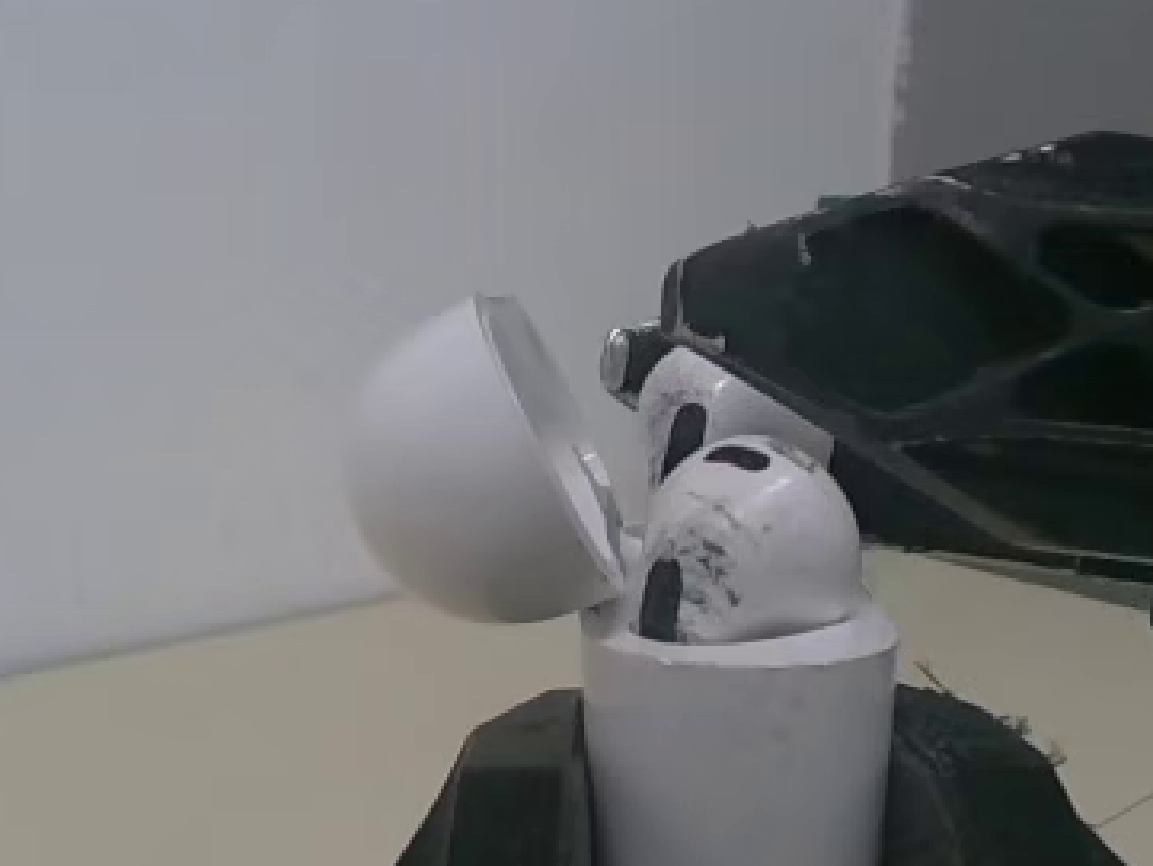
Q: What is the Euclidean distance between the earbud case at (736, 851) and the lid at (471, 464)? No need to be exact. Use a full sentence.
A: Measured in 3D, the distance from the earbud case at (736, 851) to the lid at (471, 464) is 0.03 metres.
